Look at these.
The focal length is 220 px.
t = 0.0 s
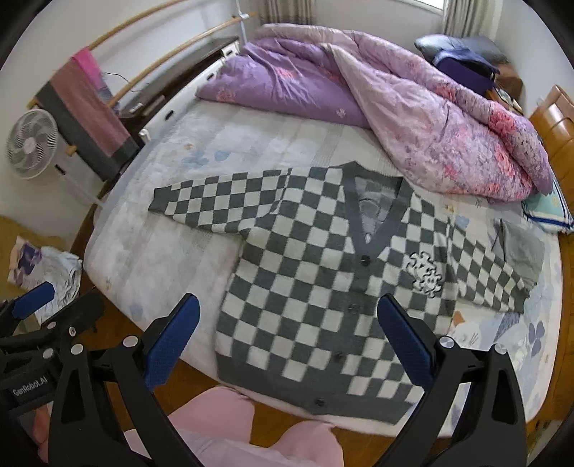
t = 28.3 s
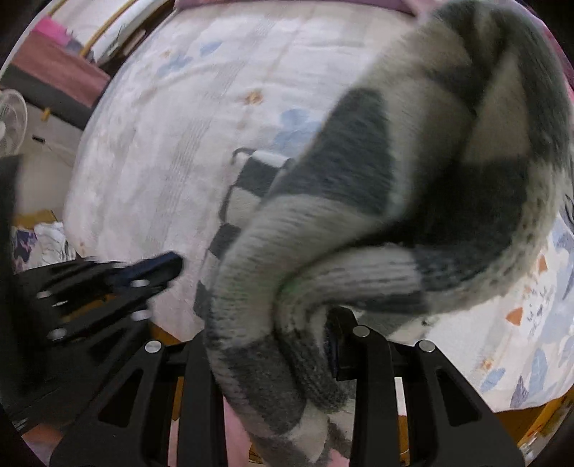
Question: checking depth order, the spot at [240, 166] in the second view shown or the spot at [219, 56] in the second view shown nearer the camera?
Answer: The spot at [240, 166] in the second view shown sits closer.

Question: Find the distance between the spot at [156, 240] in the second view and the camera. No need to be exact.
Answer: Roughly 313 mm from the viewpoint.

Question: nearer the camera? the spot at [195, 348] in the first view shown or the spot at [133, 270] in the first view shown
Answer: The spot at [195, 348] in the first view shown is the nearer one.

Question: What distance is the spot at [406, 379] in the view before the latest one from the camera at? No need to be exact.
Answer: It's 397 mm away.

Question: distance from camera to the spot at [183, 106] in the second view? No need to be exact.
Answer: Around 333 mm.

